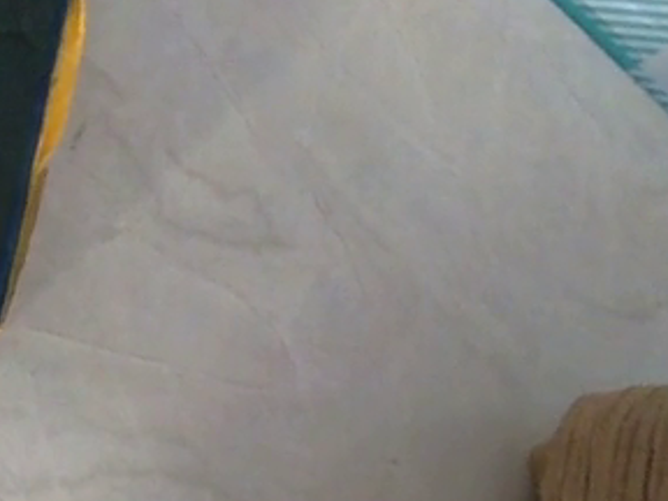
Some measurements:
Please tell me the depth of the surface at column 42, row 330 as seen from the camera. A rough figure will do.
34 centimetres
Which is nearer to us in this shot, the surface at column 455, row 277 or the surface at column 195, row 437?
The surface at column 195, row 437
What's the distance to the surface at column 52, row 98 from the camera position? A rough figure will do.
33 centimetres
